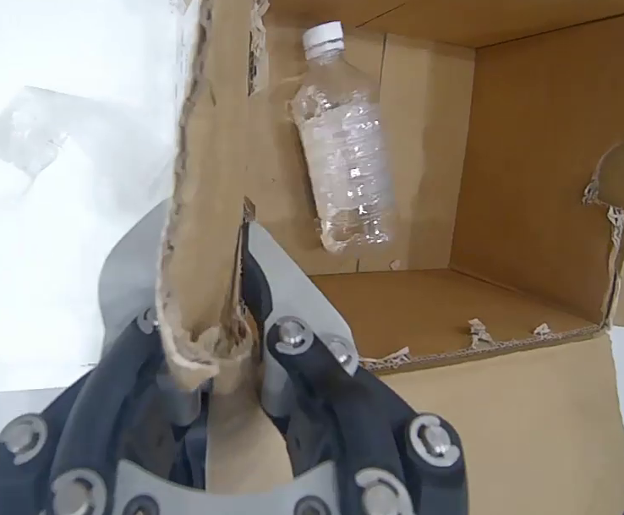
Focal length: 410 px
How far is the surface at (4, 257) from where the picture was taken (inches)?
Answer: roughly 10.2 inches
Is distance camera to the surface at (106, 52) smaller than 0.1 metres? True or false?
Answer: false
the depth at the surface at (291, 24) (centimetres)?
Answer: roughly 29.1 centimetres
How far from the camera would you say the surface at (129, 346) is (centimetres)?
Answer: roughly 8.3 centimetres
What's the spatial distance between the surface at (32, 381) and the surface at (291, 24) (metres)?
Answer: roughly 0.346 metres
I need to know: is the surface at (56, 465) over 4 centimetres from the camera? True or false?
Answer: true
